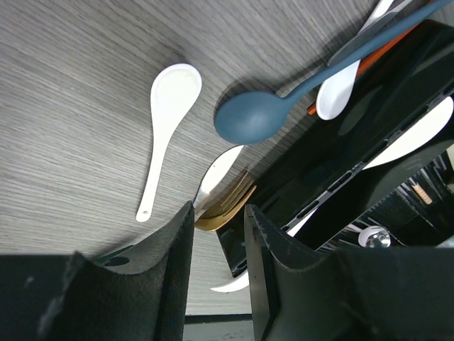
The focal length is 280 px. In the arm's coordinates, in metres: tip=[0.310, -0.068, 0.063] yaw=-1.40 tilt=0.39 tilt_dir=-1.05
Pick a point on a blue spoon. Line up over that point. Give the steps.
Blue spoon: at (251, 116)
Where the gripper would land: (194, 150)
Offset right in the picture ≈ 0.032 m
Offset up in the picture ≈ 0.028 m
Picture right, in the arm's axes = (cos(yaw), sin(yaw)) = (cos(-1.40), sin(-1.40)) = (0.170, -0.985)
Picture up, in the arm's axes = (-sin(yaw), cos(yaw)) = (0.985, 0.170)
Move = offset right × picture right + offset up × picture up = 0.032 × (0.170, -0.985) + 0.028 × (0.985, 0.170) = (0.033, -0.027) m
Goal = tip + move = (0.310, -0.068) + (0.033, -0.027) = (0.343, -0.095) m
Length of the move = √(0.033² + (-0.027)²) = 0.043 m
Lined up before the move (within 0.02 m)? 0.043 ≥ 0.02, so no
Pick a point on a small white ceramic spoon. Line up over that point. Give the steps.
Small white ceramic spoon: at (177, 87)
Where the gripper would land: (194, 150)
Offset right in the picture ≈ -0.008 m
Offset up in the picture ≈ 0.052 m
Picture right, in the arm's axes = (cos(yaw), sin(yaw)) = (cos(-1.40), sin(-1.40)) = (0.170, -0.985)
Picture up, in the arm's axes = (-sin(yaw), cos(yaw)) = (0.985, 0.170)
Move = offset right × picture right + offset up × picture up = -0.008 × (0.170, -0.985) + 0.052 × (0.985, 0.170) = (0.050, 0.017) m
Goal = tip + move = (0.310, -0.068) + (0.050, 0.017) = (0.360, -0.051) m
Length of the move = √(0.050² + 0.017²) = 0.053 m
Lined up before the move (within 0.02 m)? 0.053 ≥ 0.02, so no
